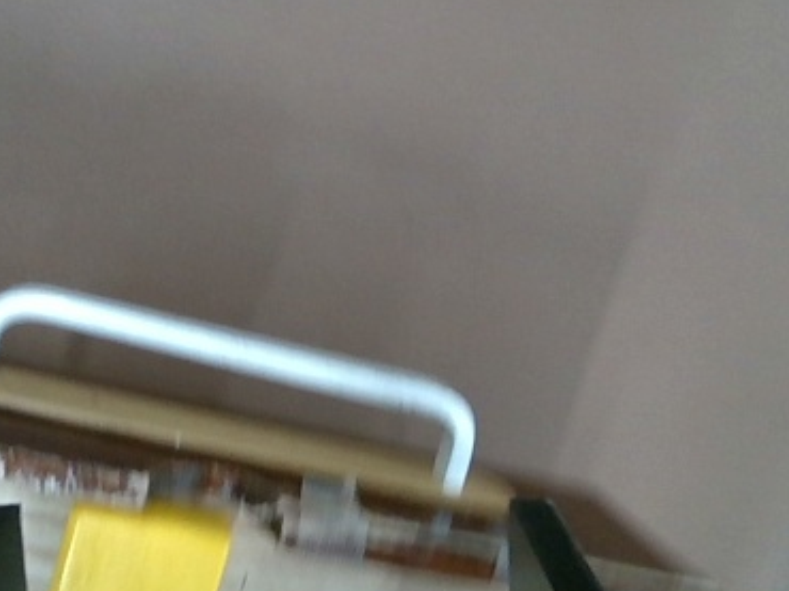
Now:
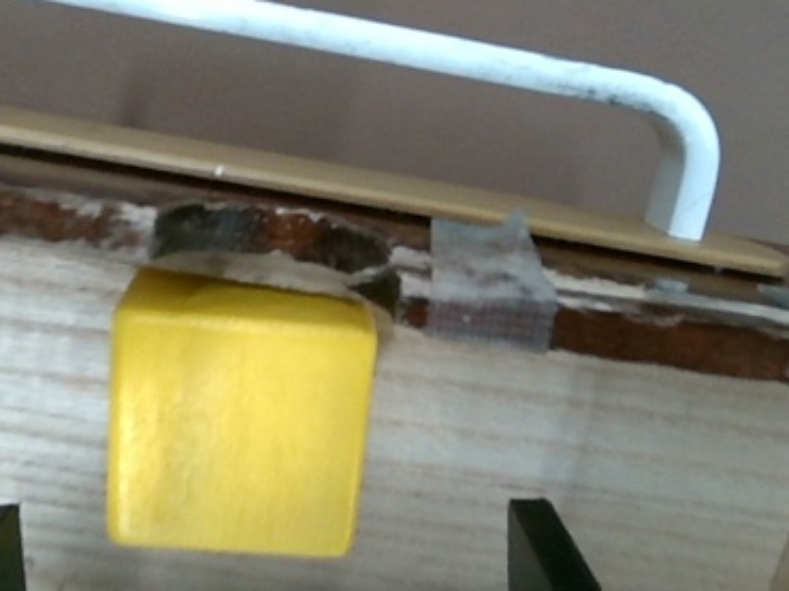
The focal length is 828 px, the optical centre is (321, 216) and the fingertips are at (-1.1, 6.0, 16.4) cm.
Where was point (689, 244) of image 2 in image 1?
[454, 494]
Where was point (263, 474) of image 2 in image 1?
out of view
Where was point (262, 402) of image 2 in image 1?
[155, 573]
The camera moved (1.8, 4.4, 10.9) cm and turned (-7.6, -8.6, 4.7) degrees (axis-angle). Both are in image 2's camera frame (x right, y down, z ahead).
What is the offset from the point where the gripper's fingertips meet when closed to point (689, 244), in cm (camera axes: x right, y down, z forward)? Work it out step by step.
Same point in image 1: (454, 494)
Lens distortion: small
With the camera's turn undone = (454, 494) rotated by (7.6, 8.6, -4.7) degrees = (597, 367)
Shift in y = 367 - 244 = 123 px
Pixels from centre = 367 - 216 = 151 px
Depth = (focal length · move down - pixels from centre · move ahead) / shift = (828 · 4.4 - 151 · 10.9) / 123 = (3643.2 - 1645.9) / 123 = 1997.3 / 123 = 16.2 cm
Right of the camera = (x - centre x) · depth / focal length = (689 - 321) · 16.2 / 828 = 7.2 cm
Down from the camera = (y - centre y) · depth / focal length = (244 - 216) · 16.2 / 828 = 0.5 cm
Offset = (right, down, depth) - fingertips = (7.2, 0.5, 16.2) - (-1.1, 6.0, 16.4) = (8.3, -5.5, -0.2) cm
Would closing now pinch that exact spot? no
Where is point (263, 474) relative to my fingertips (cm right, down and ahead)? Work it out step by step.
Same point in image 1: out of view, so can't triangulate
Depth ≈ 15.4 cm
Right of the camera = (x - centre x) · depth / focal length = (263 - 321) · 15.4 / 828 = -1.1 cm
Down from the camera = (y - centre y) · depth / focal length = (474 - 216) · 15.4 / 828 = 4.8 cm
Offset = (right, down, depth) - fingertips = (-1.1, 4.8, 15.4) - (-1.1, 6.0, 16.4) = (0.0, -1.2, -1.0) cm
Would closing now pinch that exact spot? maybe
